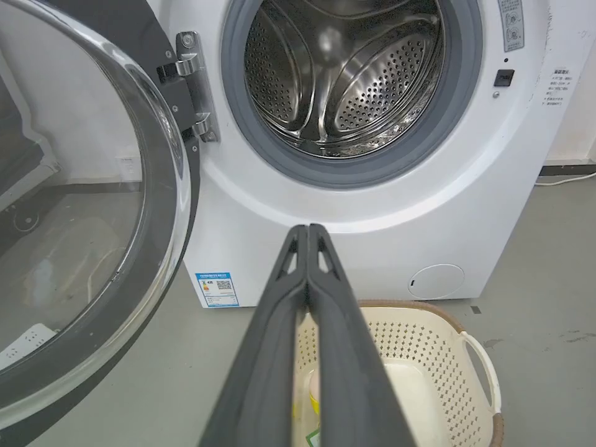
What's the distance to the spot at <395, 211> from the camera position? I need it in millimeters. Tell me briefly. The spot at <395, 211> has a depth from the camera of 511 mm.
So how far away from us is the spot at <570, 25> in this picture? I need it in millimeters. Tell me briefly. The spot at <570, 25> sits 317 mm from the camera.
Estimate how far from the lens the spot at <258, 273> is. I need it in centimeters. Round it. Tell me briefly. Along the camera's viewing axis, the spot at <258, 273> is 59 cm out.
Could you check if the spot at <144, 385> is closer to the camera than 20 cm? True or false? False
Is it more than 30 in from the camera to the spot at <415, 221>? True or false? False
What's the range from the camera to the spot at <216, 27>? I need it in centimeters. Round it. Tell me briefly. The spot at <216, 27> is at a depth of 36 cm.
